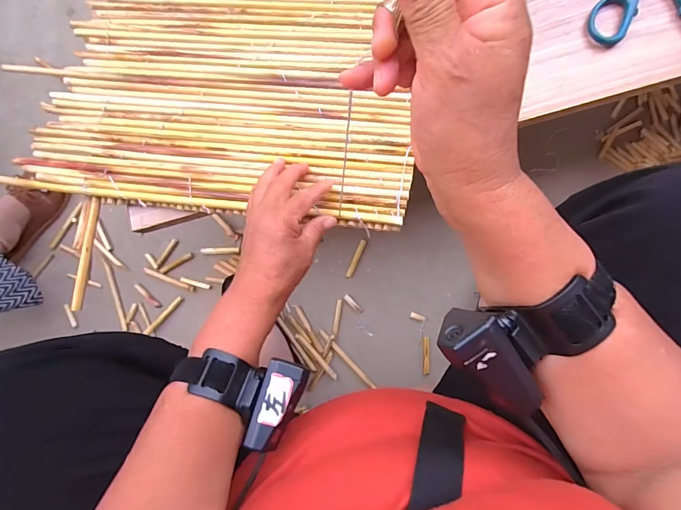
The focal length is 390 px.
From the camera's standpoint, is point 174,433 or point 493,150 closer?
point 493,150

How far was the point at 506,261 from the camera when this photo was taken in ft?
0.689

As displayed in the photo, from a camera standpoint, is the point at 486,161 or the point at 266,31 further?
the point at 266,31

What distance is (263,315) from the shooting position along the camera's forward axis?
34.7 cm

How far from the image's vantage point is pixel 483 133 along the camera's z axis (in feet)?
0.582

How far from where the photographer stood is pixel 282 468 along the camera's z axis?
333 millimetres

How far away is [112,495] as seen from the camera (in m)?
0.275

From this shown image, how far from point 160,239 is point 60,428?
16.89 inches

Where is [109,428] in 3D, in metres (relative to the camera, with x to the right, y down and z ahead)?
(-0.235, 0.175, 0.408)

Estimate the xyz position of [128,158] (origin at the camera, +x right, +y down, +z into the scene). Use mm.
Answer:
(-250, -116, 451)

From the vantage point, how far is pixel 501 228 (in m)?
0.201

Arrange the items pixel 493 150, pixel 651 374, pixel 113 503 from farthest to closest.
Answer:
pixel 113 503, pixel 651 374, pixel 493 150

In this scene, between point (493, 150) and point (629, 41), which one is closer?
point (493, 150)

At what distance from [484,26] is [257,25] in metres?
0.361

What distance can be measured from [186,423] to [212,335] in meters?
0.067

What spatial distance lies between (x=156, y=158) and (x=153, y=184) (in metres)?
0.031

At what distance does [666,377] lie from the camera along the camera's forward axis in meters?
0.212

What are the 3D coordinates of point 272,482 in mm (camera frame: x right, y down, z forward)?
(-54, 180, 322)

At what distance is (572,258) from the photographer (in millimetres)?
209

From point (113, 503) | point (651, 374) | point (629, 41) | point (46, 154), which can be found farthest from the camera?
point (46, 154)

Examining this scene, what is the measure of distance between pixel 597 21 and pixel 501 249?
387mm

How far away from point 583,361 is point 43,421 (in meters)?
0.445

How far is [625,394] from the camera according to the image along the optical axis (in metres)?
0.216
